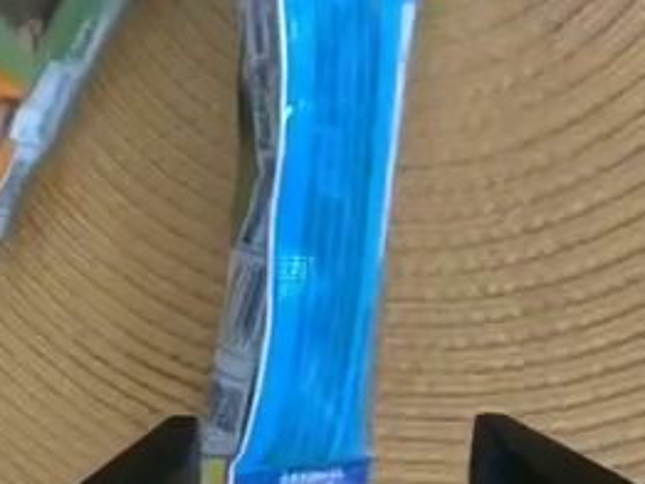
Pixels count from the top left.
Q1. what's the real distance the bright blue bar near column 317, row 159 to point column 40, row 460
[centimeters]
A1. About 12 centimeters

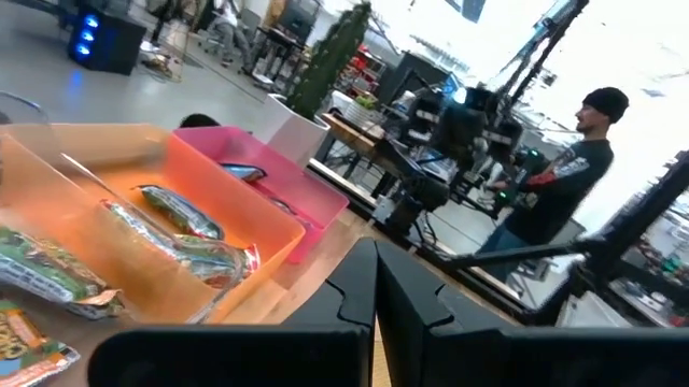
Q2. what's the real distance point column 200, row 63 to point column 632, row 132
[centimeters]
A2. About 515 centimeters

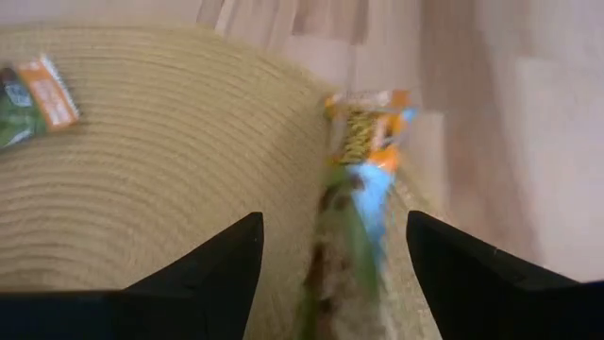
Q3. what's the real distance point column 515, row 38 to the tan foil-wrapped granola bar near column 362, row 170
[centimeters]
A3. About 15 centimeters

